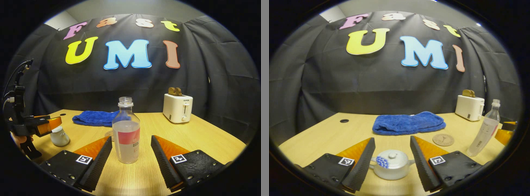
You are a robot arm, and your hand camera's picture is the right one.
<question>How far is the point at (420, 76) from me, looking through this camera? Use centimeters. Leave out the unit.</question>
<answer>60.3</answer>
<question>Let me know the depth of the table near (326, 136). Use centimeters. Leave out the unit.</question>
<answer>24.2</answer>
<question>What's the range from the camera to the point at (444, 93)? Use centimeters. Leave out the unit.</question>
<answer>63.9</answer>
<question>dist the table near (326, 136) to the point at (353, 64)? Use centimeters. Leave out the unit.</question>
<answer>54.5</answer>
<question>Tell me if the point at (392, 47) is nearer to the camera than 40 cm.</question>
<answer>no</answer>
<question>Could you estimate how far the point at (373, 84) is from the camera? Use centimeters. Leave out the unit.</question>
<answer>56.8</answer>
